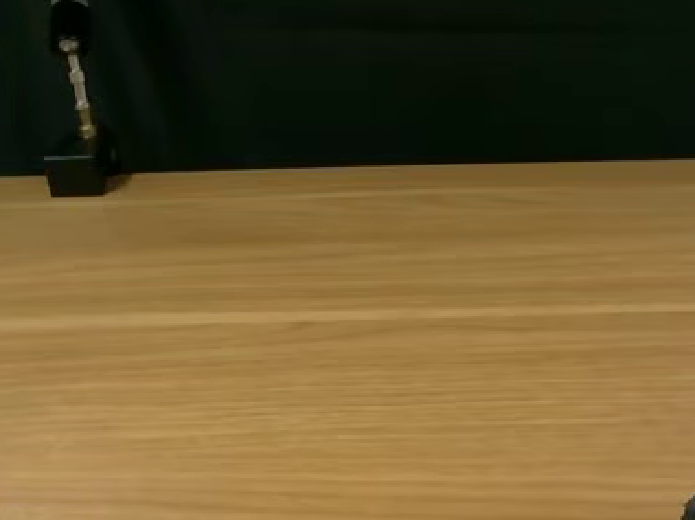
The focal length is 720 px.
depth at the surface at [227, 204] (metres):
0.560
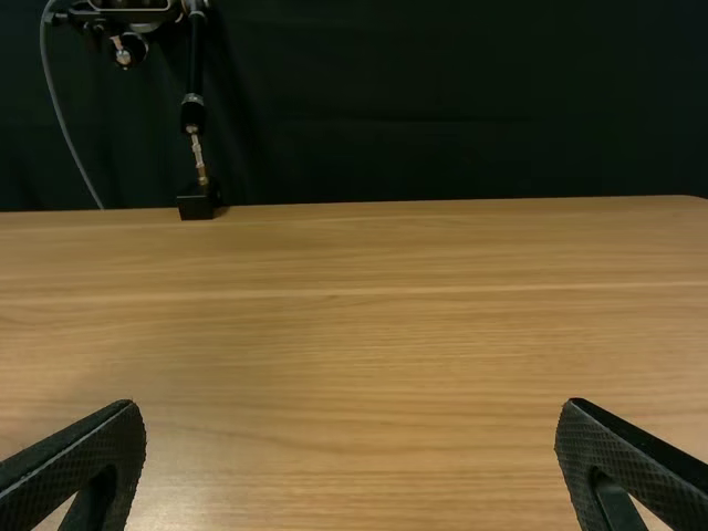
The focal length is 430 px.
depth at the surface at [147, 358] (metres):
0.348
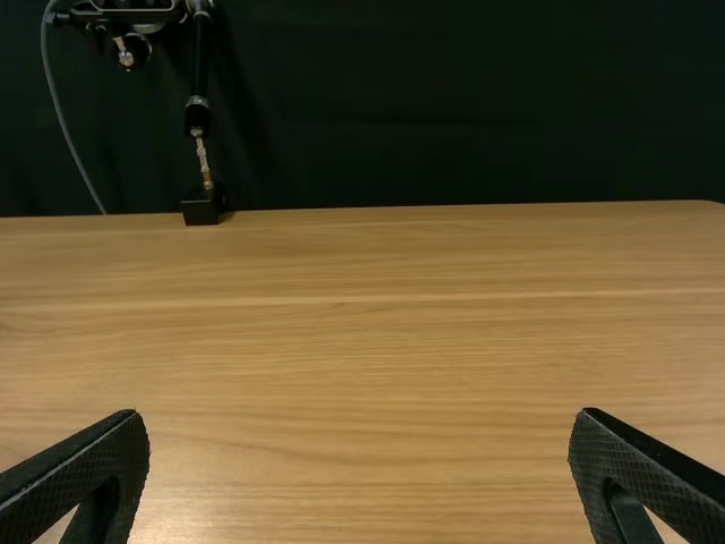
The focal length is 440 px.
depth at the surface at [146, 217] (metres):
0.622
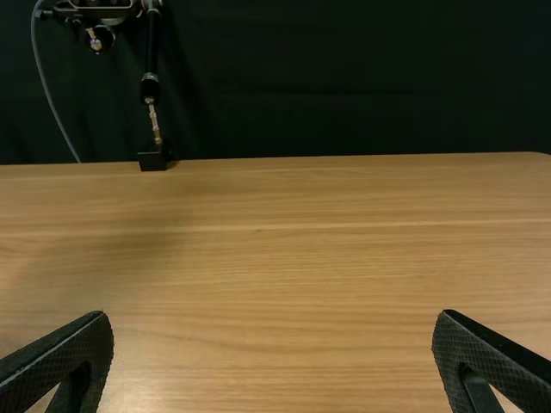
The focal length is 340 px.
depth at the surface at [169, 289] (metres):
0.332
